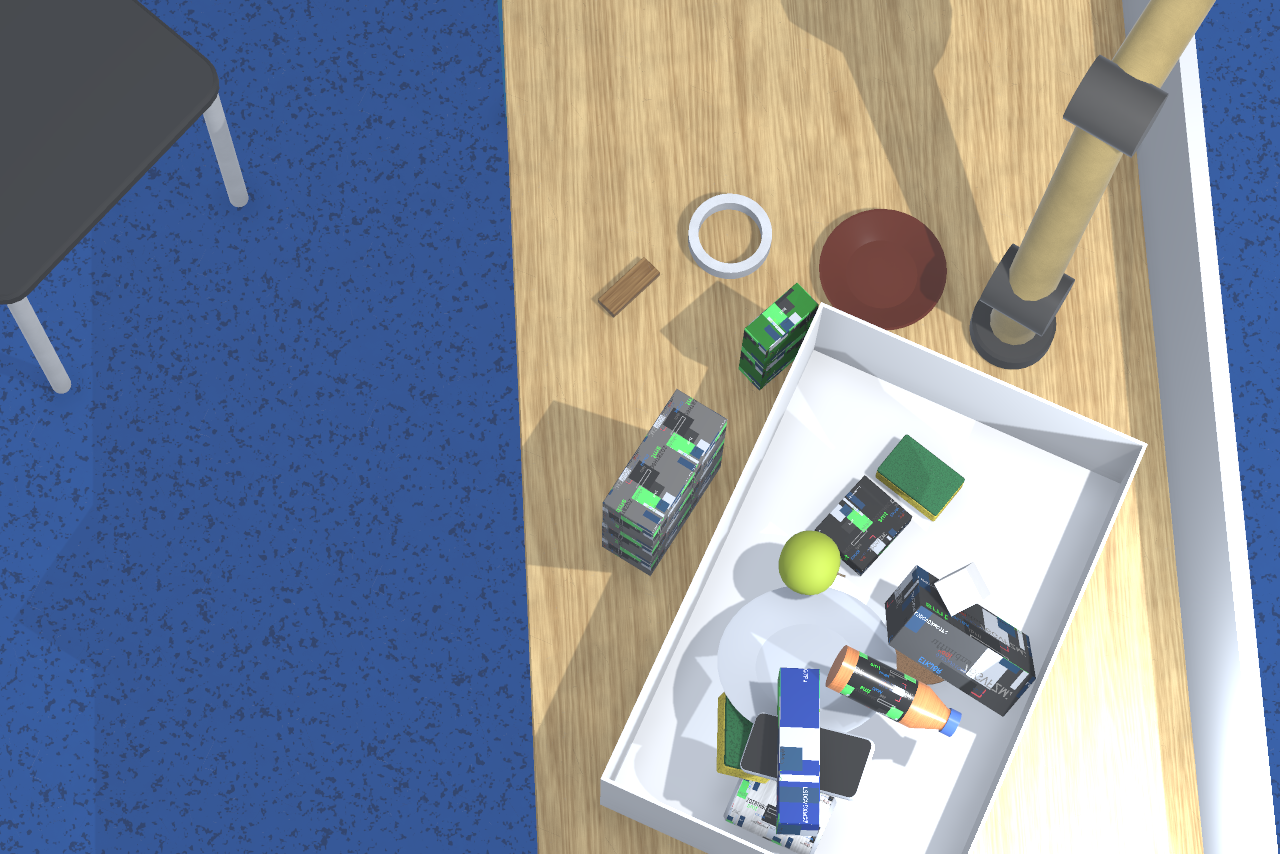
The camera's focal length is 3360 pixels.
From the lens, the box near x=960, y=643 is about 3.73 m away.
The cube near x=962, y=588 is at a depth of 3.73 m.
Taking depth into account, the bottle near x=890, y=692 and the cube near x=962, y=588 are 0.14 m apart.
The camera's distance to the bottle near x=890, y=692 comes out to 3.70 m.
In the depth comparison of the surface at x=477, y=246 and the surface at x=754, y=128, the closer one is the surface at x=754, y=128.
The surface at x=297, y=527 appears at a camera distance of 4.83 m.
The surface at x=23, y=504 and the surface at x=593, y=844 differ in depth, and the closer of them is the surface at x=593, y=844.
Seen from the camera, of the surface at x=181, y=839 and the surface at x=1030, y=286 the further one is the surface at x=181, y=839.
